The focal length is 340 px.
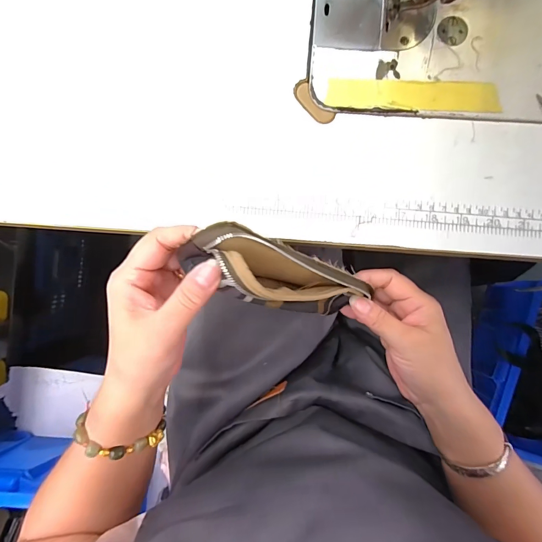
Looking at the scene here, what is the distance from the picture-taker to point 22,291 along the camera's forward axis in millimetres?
810

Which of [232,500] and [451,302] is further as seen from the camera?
[451,302]

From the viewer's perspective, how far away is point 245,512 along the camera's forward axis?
22.8cm

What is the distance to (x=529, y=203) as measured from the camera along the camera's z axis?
282mm

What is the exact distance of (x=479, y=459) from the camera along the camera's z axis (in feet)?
0.93

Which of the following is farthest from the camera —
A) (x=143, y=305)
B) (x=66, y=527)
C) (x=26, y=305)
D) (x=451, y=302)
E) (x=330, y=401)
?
(x=26, y=305)

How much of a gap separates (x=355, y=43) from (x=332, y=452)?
344 millimetres

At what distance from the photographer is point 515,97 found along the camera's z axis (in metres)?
0.28

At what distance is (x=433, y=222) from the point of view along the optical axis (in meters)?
0.29

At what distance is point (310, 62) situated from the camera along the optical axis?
0.29m

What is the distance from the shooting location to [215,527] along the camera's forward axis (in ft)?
0.73

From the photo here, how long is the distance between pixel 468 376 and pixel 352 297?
0.889ft

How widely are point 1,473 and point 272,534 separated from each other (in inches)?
21.26

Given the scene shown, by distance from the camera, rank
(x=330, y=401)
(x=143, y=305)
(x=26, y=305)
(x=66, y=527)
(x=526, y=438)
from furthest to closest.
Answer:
(x=26, y=305), (x=526, y=438), (x=330, y=401), (x=66, y=527), (x=143, y=305)

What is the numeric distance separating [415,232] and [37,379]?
0.72 meters

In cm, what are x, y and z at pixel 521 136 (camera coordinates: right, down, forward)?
(20.6, -11.1, 28.2)

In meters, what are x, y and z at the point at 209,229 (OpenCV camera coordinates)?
(-0.041, -0.028, 0.229)

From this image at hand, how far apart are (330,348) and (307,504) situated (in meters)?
0.22

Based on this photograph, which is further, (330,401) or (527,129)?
(330,401)

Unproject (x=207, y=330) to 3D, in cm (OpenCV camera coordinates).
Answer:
(-7.3, 6.9, 39.6)

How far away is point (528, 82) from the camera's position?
28.2 centimetres

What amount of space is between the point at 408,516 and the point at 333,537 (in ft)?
0.20

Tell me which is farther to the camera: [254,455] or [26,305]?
[26,305]
